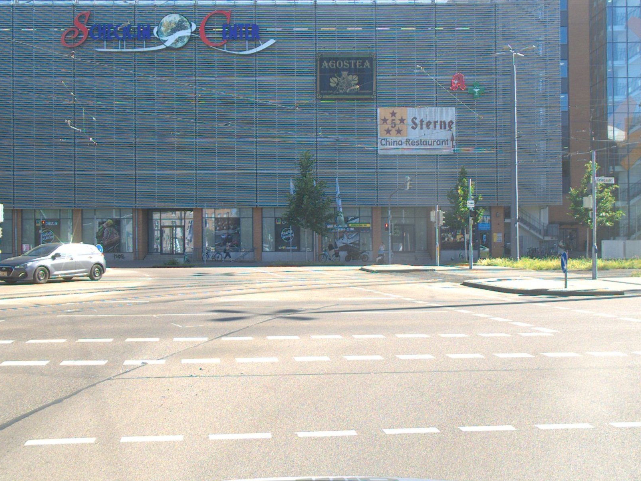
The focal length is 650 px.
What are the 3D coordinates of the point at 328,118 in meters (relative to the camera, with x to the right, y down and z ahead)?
(0.68, -10.40, 57.89)

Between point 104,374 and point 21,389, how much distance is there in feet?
3.05

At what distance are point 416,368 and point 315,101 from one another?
2041 inches

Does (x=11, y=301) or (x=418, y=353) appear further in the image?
(x=11, y=301)

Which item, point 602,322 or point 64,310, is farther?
point 64,310

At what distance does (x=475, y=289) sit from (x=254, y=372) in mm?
13143

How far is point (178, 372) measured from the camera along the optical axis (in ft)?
24.1

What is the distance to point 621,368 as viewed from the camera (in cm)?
795

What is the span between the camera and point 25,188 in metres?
57.2

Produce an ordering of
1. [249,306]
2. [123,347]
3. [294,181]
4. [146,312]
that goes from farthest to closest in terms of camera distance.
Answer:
1. [294,181]
2. [249,306]
3. [146,312]
4. [123,347]

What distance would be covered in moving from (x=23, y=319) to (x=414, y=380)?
8128mm

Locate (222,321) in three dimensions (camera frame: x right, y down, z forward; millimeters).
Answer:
(-1769, 1385, 11661)

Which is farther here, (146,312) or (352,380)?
(146,312)

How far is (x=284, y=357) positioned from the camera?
27.1 ft

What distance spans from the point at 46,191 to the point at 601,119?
174 ft

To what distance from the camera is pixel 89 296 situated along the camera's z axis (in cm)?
1725

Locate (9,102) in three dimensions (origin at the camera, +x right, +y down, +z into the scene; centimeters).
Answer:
(-2755, -1169, 5694)

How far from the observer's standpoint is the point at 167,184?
188 ft

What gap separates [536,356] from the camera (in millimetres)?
8585

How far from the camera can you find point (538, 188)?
5796 centimetres

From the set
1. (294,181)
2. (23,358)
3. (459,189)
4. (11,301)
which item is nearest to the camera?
(23,358)

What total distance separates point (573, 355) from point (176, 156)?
51863 millimetres

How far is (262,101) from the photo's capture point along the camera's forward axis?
57.5 m
